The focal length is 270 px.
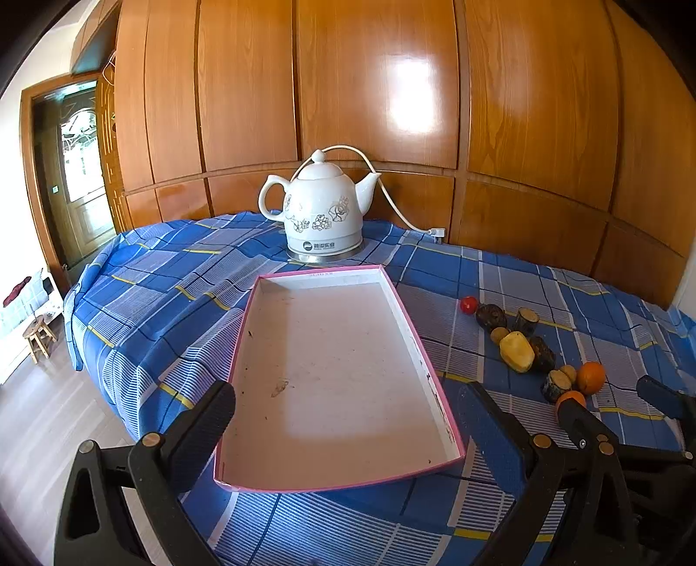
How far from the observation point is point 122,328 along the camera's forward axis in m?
0.325

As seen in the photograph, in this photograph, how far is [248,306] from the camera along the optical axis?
317mm

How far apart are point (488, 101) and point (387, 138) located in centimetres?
23.6

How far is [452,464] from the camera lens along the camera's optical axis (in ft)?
0.514

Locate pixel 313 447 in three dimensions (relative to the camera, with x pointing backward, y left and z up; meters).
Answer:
(-0.198, 0.027, -0.120)

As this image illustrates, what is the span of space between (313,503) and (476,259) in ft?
1.603

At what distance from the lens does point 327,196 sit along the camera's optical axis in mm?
417

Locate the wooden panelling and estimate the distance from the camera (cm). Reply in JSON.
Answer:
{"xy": [543, 130], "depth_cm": 33.6}

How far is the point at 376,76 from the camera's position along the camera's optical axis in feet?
1.341

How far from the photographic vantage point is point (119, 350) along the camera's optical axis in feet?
0.895

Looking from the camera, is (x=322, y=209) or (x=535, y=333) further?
(x=322, y=209)

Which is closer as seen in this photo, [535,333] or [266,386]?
[266,386]

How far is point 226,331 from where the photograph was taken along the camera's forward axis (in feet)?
1.000

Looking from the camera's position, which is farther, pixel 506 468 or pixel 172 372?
pixel 172 372

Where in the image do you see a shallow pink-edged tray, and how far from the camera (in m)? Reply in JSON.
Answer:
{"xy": [435, 383], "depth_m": 0.217}

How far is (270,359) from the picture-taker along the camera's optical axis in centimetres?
28.0

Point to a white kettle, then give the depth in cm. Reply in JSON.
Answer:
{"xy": [322, 209], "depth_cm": 42.2}

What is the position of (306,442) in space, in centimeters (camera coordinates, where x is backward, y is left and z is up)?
(-20.2, 3.3, -11.6)

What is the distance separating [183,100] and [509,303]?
1.060 meters

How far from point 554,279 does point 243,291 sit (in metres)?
0.584
